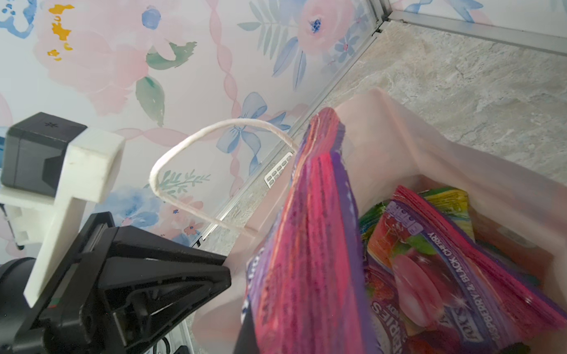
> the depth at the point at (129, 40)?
Roughly 0.401 m.
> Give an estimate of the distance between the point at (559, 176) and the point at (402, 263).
Roughly 0.249 m.
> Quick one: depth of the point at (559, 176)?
Roughly 0.338 m.
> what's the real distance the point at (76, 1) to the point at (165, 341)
Roughly 0.456 m.
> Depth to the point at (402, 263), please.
Roughly 0.239 m.
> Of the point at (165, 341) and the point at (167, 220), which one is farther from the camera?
The point at (167, 220).
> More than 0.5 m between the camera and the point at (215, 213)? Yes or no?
Yes.
